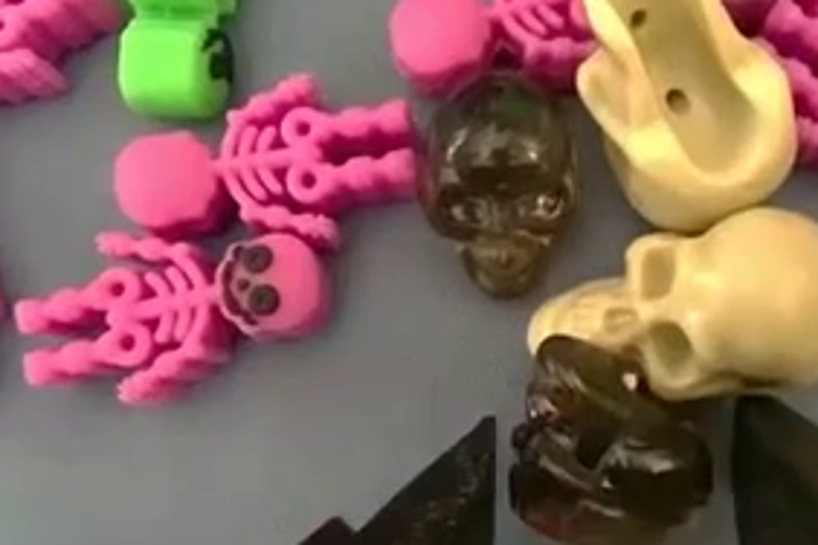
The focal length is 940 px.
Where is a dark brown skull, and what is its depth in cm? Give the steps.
Position in the image: (604, 473)
Endpoints: (520, 426), (711, 483)
Size in pixels = √((711 − 520)² + (483 − 426)²) = 199 px
Real size ≈ 2.1 cm
Distance from the camera = focal length × real size ÷ size in pixels = 940 × 2.1 ÷ 199 = 9.9 cm
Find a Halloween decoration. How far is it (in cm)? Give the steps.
Position in the image: (436, 129)
Endpoints: (494, 67), (502, 296)
Size in pixels = √((502 − 494)² + (296 − 67)²) = 229 px
Real size ≈ 2.6 cm
Distance from the camera = focal length × real size ÷ size in pixels = 940 × 2.6 ÷ 229 = 10.7 cm
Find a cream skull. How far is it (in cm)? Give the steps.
Position in the image: (712, 302)
Endpoints: (682, 236), (702, 397)
Size in pixels = √((702 − 682)² + (397 − 236)²) = 162 px
Real size ≈ 1.7 cm
Distance from the camera = focal length × real size ÷ size in pixels = 940 × 1.7 ÷ 162 = 9.9 cm
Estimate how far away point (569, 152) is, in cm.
10.2
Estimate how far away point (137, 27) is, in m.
0.110
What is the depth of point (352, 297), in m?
0.113
